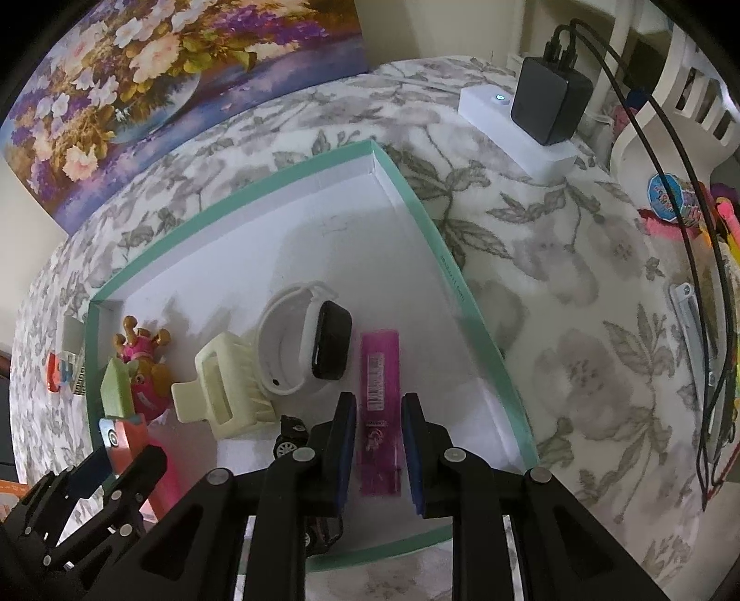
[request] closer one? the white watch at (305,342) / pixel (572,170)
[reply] The white watch at (305,342)
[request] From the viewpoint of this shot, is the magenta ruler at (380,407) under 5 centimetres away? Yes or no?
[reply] No
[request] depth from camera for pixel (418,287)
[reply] 16.2 centimetres
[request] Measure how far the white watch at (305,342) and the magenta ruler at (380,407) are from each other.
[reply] 4.4 centimetres
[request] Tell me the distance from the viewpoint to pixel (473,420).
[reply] 13.9 centimetres
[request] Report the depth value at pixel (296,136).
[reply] 21.9 centimetres
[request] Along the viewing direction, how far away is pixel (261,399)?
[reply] 13.4 centimetres
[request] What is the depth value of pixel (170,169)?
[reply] 24.7 centimetres
